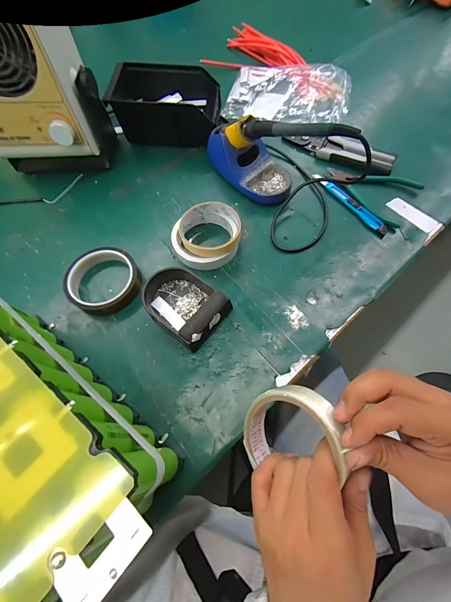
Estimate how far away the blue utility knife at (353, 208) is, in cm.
45.5
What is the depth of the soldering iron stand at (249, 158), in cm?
44.0
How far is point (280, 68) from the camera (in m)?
0.55
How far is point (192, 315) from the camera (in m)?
0.34
